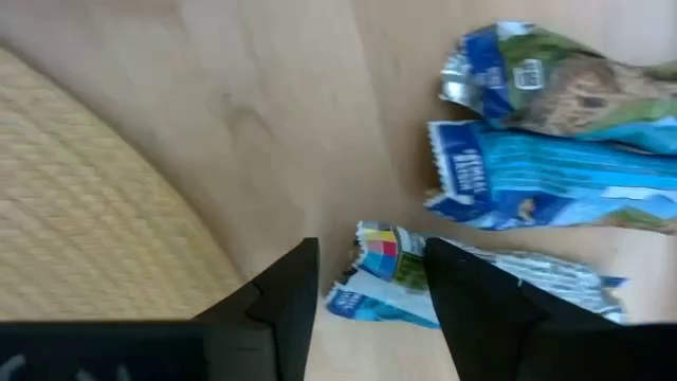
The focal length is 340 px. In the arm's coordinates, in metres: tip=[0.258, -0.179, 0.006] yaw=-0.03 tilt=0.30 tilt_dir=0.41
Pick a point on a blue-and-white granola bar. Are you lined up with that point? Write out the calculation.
Blue-and-white granola bar: at (386, 262)
Where the gripper would land: (373, 250)
Error right in the image ≈ 0.002 m
Error up in the image ≈ -0.001 m
Image right, in the arm's axes = (cos(yaw), sin(yaw)) = (cos(-0.03), sin(-0.03)) = (1.000, -0.030)
Image up, in the arm's axes = (-sin(yaw), cos(yaw)) = (0.030, 1.000)
Move = error right * image right + error up * image up = 0.002 * (1.000, -0.030) + (-0.001) * (0.030, 1.000) = (0.002, -0.001) m
Target = tip + move = (0.258, -0.179) + (0.002, -0.001) = (0.260, -0.180) m
Length of the move = sqrt(0.002^2 + (-0.001)^2) = 0.002 m
Lined up (within 0.02 m)? 0.002 < 0.02, so yes
